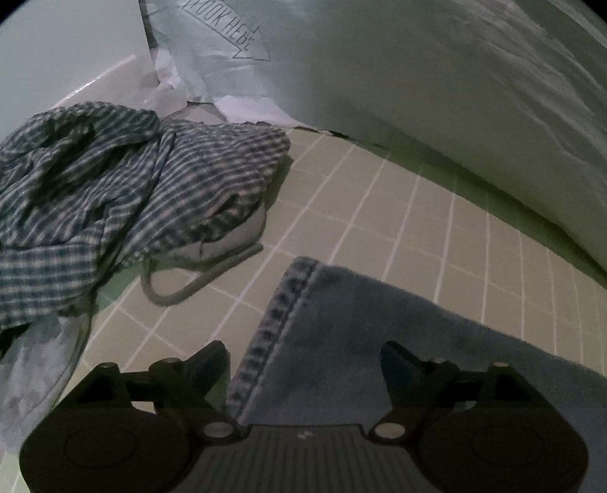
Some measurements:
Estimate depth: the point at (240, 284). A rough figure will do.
18 centimetres
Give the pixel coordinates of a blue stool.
no blue stool visible
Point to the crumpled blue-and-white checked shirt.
(122, 177)
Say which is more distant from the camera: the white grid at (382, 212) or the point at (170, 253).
the white grid at (382, 212)
